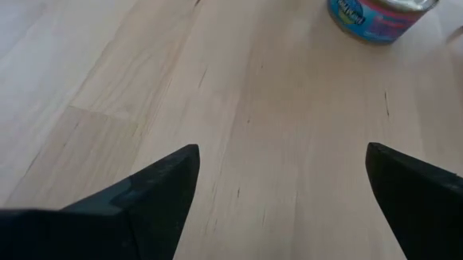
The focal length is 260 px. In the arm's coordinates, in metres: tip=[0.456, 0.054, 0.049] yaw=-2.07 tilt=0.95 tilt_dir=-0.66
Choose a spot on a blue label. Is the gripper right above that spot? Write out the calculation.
Blue label: at (368, 19)
Going straight down, the gripper lands at: (255, 192)
Gap right in the image ≈ 0.090 m
Gap up in the image ≈ 0.140 m
Image right, in the arm's axes = (cos(yaw), sin(yaw)) = (cos(-2.07), sin(-2.07)) = (-0.479, -0.878)
Image up, in the arm's axes = (-sin(yaw), cos(yaw)) = (0.878, -0.479)
Move = gap right * image right + gap up * image up = 0.090 * (-0.479, -0.878) + 0.140 * (0.878, -0.479) = (0.080, -0.146) m
New position = tip + move = (0.456, 0.054) + (0.080, -0.146) = (0.536, -0.092) m
Distance to move = sqrt(0.080^2 + (-0.146)^2) = 0.166 m
Lined up (within 0.02 m)? 0.166 >= 0.02, so no
